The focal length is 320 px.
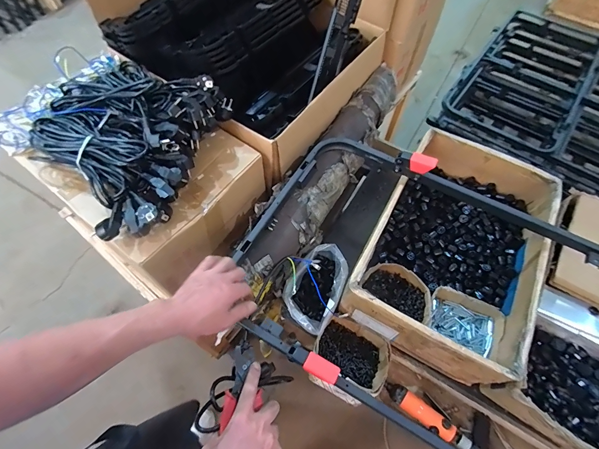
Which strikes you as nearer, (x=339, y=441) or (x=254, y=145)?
(x=254, y=145)

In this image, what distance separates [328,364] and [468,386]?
423mm

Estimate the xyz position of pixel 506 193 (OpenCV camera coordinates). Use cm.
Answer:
(57.9, -8.7, 89.8)

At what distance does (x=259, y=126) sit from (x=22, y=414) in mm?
664

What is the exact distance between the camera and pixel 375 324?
0.700 m

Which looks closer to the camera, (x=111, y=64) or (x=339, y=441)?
(x=111, y=64)

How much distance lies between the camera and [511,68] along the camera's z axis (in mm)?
1646

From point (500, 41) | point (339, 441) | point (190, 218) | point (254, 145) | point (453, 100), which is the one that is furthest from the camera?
point (500, 41)

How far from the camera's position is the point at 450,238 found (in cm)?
86.3

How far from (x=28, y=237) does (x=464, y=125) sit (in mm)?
2098

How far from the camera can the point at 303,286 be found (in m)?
0.789

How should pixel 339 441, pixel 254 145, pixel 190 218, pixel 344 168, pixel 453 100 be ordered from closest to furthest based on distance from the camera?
pixel 190 218, pixel 254 145, pixel 344 168, pixel 339 441, pixel 453 100

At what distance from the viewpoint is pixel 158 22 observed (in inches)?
30.18

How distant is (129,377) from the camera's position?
51.20 inches

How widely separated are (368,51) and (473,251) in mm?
599

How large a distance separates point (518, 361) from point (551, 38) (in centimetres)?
213.2

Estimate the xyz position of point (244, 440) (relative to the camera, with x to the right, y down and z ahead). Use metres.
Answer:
(-0.072, 0.284, 0.422)

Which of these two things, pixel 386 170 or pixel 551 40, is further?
pixel 551 40

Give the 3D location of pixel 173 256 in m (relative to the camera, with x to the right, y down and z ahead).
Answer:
(-0.254, 0.065, 0.646)

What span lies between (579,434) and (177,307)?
80.8cm

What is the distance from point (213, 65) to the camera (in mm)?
749

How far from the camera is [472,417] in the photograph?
722mm

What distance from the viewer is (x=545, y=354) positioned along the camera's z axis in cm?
74.0
